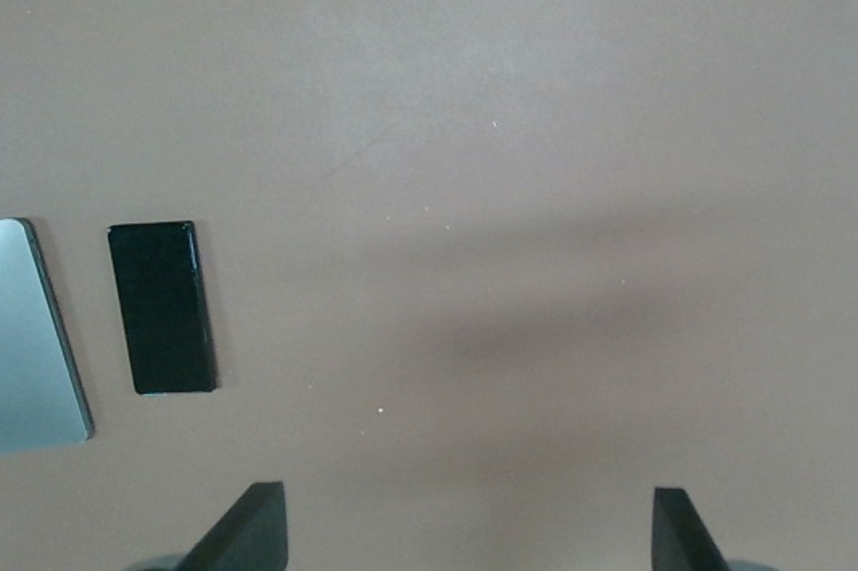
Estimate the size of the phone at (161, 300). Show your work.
Physical size ≈ 15.6 cm
Edges: (150, 225), (176, 391)
Size in the image = √((176 - 150)² + (391 - 225)²) = 168 px
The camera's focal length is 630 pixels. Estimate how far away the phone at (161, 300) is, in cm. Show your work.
Depth = focal length · physical size / size in the image = 630 · 15.6 / 168 = 58.5 cm
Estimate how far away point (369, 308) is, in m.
0.567
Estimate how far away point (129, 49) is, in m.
0.513
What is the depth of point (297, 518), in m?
0.609
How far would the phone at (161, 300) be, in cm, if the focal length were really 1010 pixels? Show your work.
Depth = focal length · physical size / size in the image = 1010 · 15.6 / 168 = 93.8 cm
